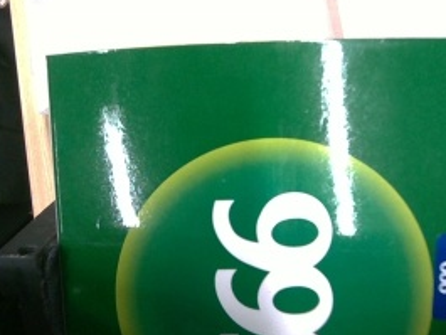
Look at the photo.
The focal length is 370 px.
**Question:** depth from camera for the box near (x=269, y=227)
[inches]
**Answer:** 2.6

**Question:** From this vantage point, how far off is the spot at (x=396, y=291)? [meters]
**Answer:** 0.067

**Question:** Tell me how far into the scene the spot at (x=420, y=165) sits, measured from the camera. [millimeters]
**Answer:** 65

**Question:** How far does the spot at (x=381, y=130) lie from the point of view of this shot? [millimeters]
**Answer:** 65

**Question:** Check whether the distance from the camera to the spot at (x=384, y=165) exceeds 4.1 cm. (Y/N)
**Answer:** Y

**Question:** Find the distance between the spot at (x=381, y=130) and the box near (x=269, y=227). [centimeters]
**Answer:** 2.6

